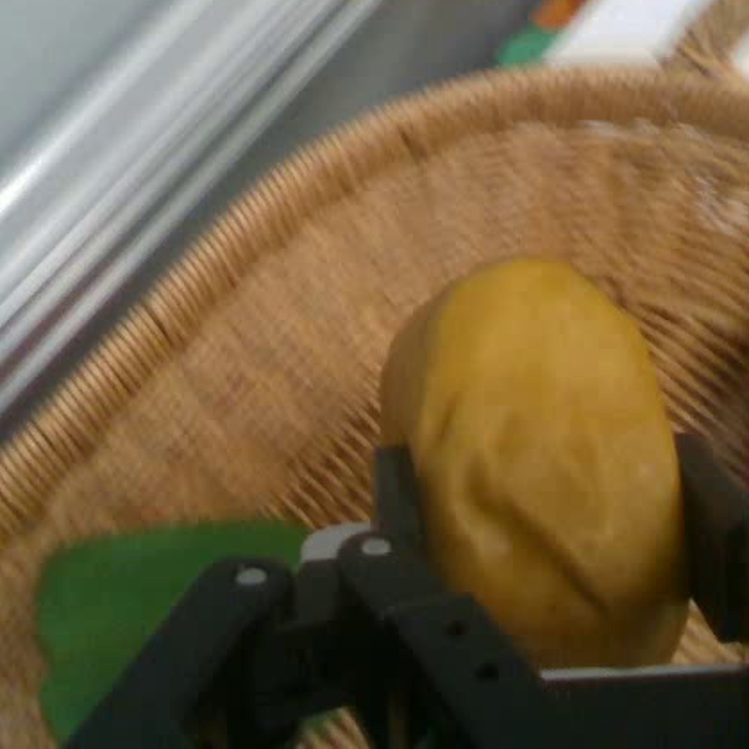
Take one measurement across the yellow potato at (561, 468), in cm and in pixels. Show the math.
Actual size ~ 3.9 cm
Edge pixels: (428, 510), (670, 435)
Apparent size = sqrt((670 - 428)**2 + (510 - 435)**2) = 253 px
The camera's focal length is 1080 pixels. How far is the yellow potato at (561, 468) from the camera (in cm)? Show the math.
Distance = focal length * actual size / apparent size = 1080 * 3.9 / 253 = 16.6 cm
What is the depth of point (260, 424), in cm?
35.0
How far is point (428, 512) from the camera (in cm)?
16.7
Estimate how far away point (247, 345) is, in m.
0.342
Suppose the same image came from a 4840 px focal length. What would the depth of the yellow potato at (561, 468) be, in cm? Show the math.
Distance = focal length * actual size / apparent size = 4840 * 3.9 / 253 = 74.6 cm
